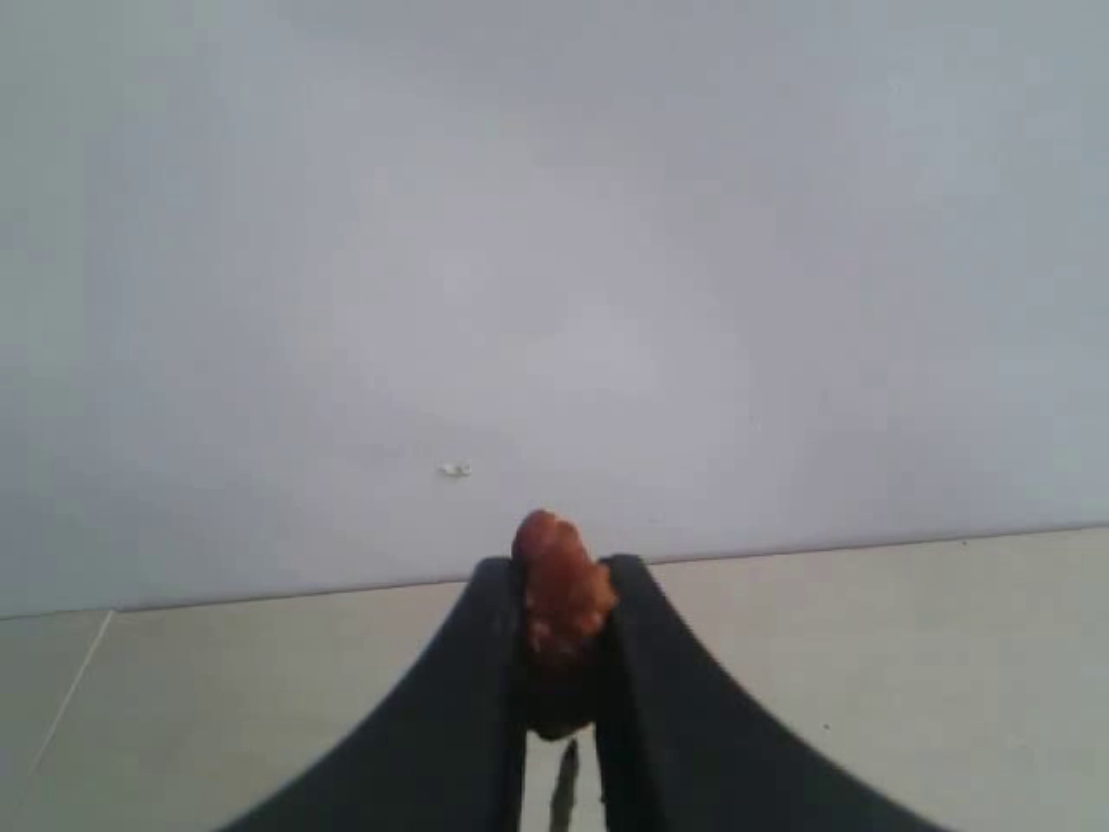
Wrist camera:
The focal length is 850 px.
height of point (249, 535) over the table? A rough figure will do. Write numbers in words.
Nine centimetres
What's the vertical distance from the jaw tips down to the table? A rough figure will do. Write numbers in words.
Thirty-four centimetres
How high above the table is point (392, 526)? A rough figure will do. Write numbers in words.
Eight centimetres
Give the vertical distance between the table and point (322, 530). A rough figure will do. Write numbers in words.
Eight centimetres
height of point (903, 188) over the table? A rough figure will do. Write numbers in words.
Twenty-four centimetres
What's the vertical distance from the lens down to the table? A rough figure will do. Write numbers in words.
Forty-four centimetres
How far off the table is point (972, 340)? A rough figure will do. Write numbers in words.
Fifteen centimetres
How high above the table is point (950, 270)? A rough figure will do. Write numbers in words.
Nineteen centimetres
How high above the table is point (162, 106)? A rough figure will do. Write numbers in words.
Thirty-seven centimetres
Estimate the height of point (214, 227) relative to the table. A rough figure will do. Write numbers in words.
Thirty-two centimetres
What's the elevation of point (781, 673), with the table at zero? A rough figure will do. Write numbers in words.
Zero centimetres
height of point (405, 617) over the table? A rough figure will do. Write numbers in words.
Zero centimetres
